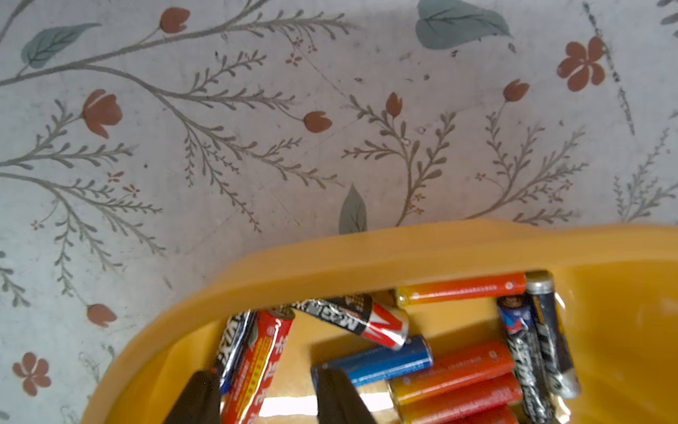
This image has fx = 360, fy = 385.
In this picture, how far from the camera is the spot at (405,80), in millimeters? Approximately 129mm
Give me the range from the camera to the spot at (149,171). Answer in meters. Approximately 0.124m
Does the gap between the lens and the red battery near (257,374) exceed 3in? Yes
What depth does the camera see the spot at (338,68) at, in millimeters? Approximately 125mm
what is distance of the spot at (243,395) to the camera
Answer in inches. Approximately 5.1in
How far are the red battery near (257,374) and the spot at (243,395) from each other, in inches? Approximately 0.4in
